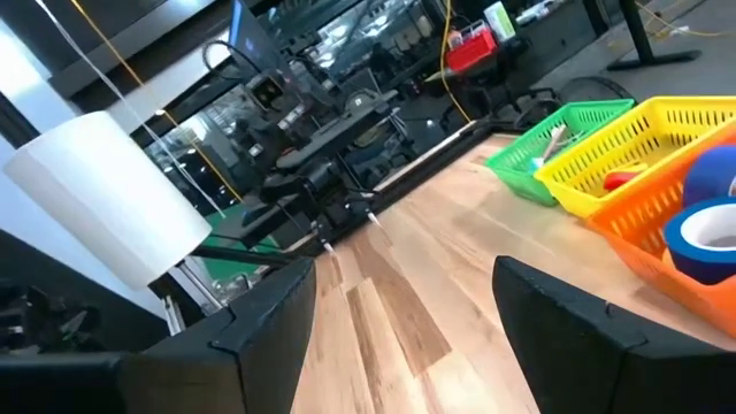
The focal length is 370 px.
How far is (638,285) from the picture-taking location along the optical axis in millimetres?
286

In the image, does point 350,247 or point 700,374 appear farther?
point 350,247

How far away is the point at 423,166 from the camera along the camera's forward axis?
822mm

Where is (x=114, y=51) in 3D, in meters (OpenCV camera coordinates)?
(-2.205, -1.320, 3.113)

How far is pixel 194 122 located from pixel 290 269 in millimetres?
3965

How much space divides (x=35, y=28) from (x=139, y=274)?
3.737 meters

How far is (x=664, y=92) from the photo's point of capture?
2224 mm

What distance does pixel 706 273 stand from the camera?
21.9 cm

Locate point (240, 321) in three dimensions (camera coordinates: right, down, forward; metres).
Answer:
(-0.024, 0.021, 0.068)

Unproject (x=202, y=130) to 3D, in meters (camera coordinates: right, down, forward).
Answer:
(-1.676, -0.748, 3.606)

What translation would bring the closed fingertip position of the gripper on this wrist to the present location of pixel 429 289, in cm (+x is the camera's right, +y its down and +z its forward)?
(5.4, 7.9, 33.6)

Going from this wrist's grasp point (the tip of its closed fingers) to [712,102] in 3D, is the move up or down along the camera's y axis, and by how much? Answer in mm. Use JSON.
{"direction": "up", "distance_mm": 113}

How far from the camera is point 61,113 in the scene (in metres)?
2.967

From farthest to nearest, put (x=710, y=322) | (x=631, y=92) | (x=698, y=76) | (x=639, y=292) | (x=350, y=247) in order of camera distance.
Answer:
1. (x=631, y=92)
2. (x=698, y=76)
3. (x=350, y=247)
4. (x=639, y=292)
5. (x=710, y=322)

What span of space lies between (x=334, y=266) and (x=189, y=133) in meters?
3.465

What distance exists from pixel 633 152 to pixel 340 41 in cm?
319.4

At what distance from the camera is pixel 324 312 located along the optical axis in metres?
0.549

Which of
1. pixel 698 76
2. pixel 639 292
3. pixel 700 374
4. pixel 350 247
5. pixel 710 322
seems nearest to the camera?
pixel 700 374

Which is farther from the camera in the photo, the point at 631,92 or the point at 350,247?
the point at 631,92

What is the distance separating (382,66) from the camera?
3.254m

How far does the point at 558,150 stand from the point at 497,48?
2.181m

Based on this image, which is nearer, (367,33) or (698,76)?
(698,76)

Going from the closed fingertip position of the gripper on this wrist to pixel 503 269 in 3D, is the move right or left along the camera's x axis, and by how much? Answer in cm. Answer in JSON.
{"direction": "right", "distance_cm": 2.3}

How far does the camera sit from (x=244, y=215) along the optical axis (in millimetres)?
1245

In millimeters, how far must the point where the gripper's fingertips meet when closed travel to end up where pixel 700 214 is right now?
243

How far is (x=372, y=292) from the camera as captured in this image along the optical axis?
51.7 centimetres

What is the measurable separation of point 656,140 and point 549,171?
0.124 m
